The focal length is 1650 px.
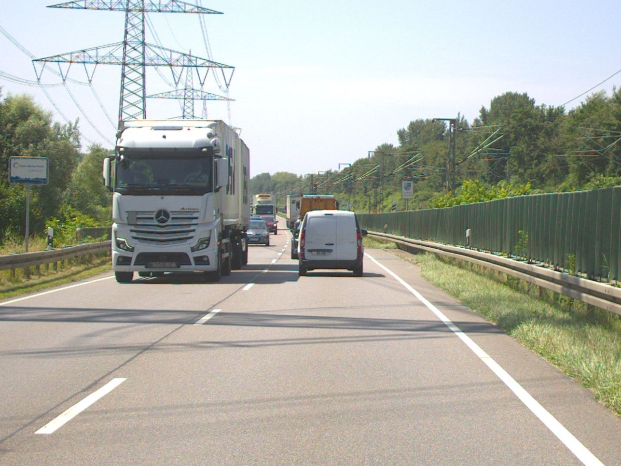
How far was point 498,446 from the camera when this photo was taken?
11116 mm

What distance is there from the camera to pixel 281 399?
1406cm

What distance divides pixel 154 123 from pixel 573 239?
1743 centimetres

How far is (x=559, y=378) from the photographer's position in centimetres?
1582

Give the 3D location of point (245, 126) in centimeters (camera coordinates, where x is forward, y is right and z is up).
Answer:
(4437, -173, 283)

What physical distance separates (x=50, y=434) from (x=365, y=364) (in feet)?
20.7

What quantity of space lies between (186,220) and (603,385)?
25870mm

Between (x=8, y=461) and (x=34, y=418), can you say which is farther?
(x=34, y=418)

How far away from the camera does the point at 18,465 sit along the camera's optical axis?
10190mm

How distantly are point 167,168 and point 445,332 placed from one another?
20.2 m

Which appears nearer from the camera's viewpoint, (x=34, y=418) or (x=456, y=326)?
(x=34, y=418)

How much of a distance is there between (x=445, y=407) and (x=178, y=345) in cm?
661

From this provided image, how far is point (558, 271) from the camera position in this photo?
25.8m

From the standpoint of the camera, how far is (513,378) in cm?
1579

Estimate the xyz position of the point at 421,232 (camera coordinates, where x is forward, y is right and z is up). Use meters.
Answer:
(76.57, 5.18, 0.04)

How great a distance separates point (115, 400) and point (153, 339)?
6579 mm

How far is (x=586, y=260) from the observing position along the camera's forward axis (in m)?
24.7

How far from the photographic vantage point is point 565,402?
13945mm

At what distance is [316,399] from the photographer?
14.0m

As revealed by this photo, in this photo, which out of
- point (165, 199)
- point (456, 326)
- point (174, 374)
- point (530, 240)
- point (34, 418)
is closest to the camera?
point (34, 418)

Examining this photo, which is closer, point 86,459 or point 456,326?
point 86,459

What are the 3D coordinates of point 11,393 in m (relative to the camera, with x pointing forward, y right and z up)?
(14.36, -2.58, -1.38)

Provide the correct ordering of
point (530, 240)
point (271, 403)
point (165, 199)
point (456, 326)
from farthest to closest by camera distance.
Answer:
point (165, 199), point (530, 240), point (456, 326), point (271, 403)
